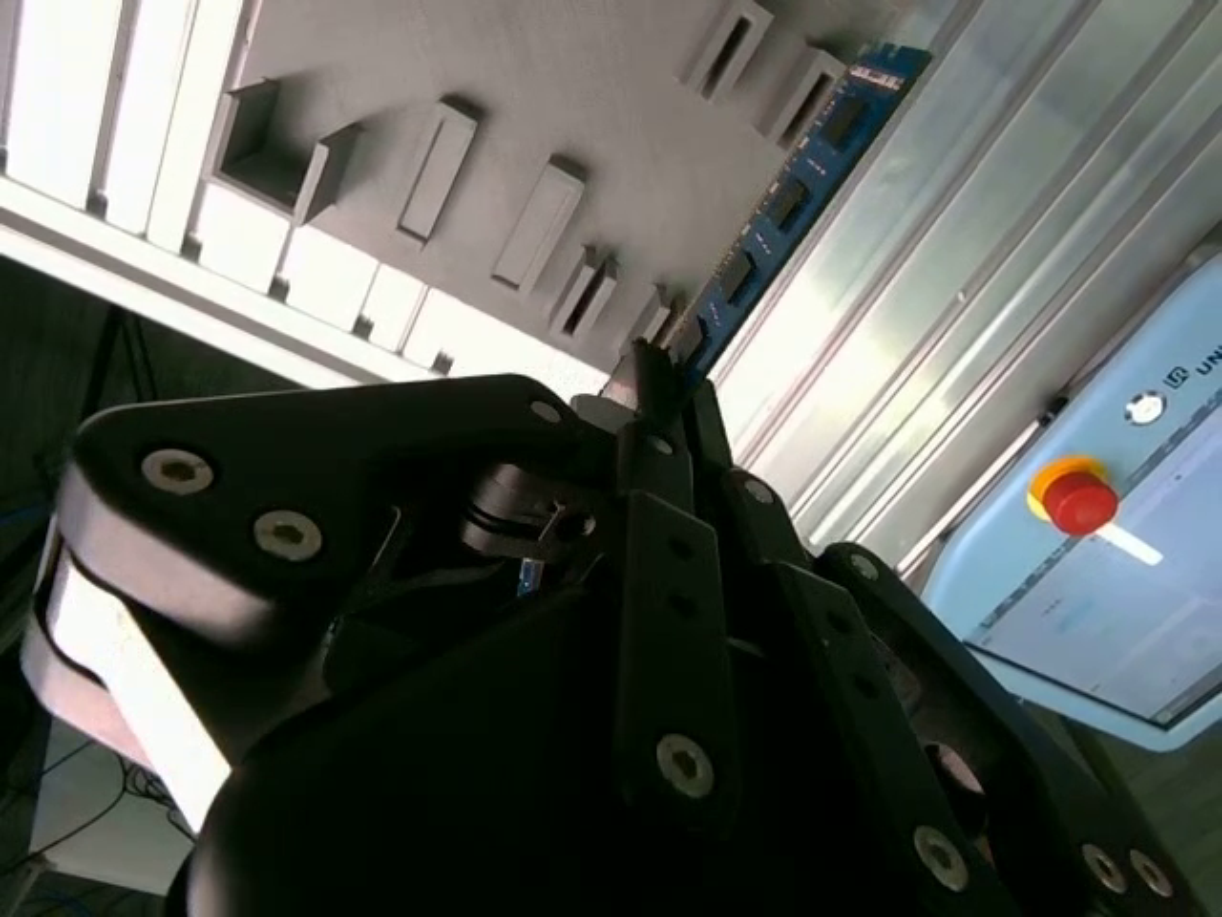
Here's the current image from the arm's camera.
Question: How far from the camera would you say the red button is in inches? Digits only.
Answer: 13.5

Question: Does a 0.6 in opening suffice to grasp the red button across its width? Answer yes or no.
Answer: No

